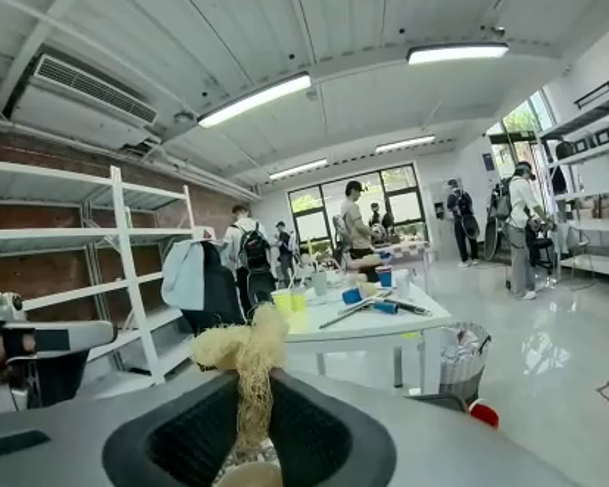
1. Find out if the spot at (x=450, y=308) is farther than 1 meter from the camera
Yes
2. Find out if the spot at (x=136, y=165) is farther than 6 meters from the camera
No
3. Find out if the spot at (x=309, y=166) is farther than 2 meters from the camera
Yes
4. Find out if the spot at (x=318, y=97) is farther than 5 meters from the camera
No
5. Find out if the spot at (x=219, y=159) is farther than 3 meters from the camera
Yes
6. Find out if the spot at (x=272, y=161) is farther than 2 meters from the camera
Yes
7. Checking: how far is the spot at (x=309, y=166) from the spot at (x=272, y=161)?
0.80 meters
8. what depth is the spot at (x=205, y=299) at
1.04 meters
